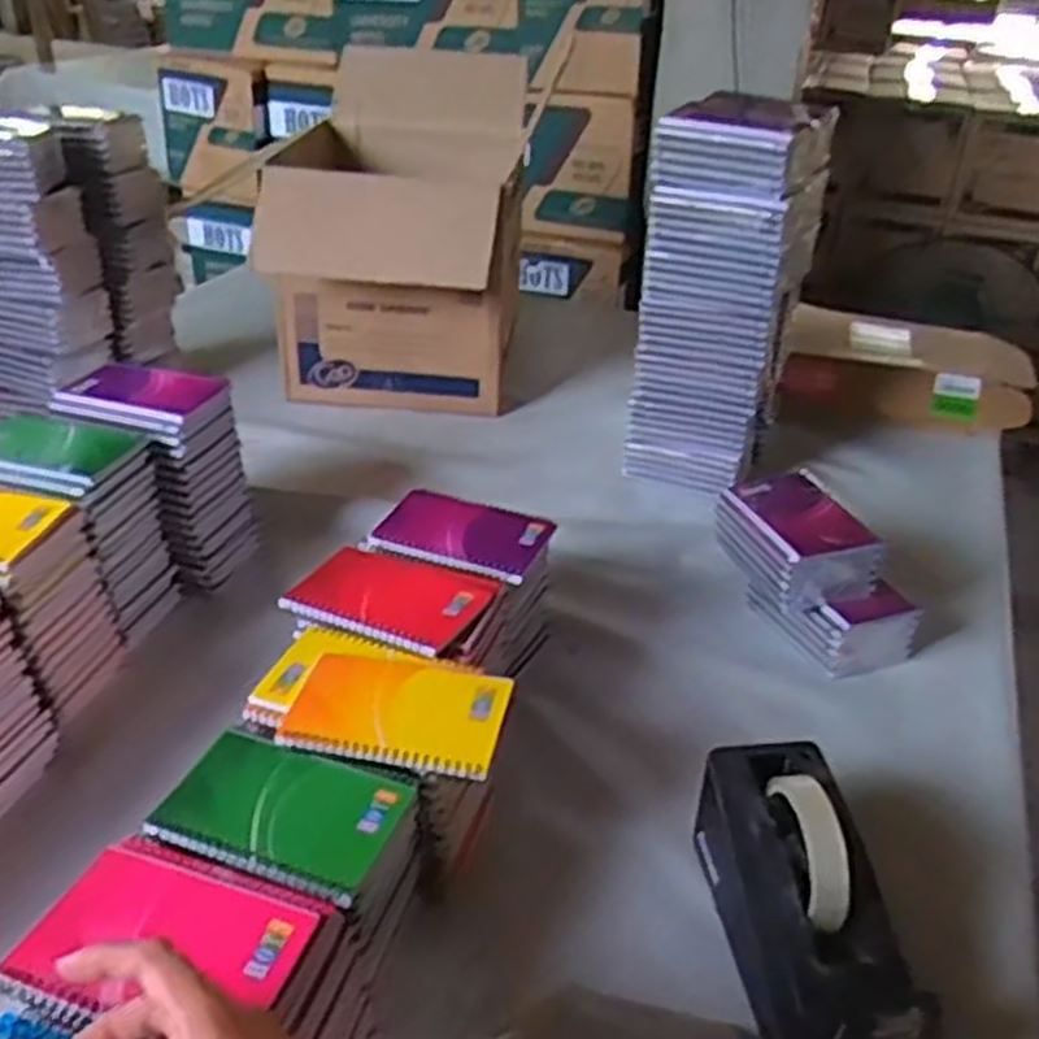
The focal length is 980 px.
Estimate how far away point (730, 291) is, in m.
0.96
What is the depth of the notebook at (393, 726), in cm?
62.1
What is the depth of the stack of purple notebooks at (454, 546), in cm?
83.8
